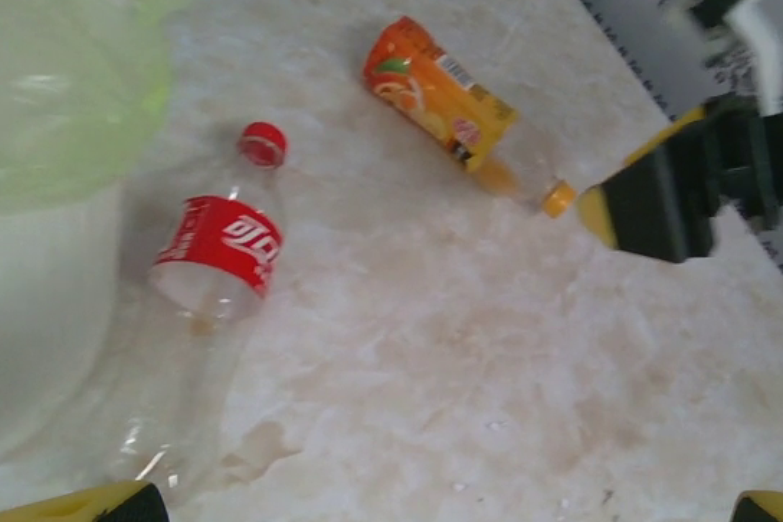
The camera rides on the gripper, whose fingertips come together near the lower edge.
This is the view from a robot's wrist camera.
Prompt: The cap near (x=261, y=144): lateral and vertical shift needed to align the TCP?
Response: left 12.1 centimetres; up 0.7 centimetres

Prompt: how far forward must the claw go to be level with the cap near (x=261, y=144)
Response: approximately 30.5 centimetres

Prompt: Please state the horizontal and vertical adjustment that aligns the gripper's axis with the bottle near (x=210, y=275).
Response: left 12.5 centimetres; down 4.3 centimetres

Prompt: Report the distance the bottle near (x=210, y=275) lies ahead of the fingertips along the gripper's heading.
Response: approximately 20.5 centimetres

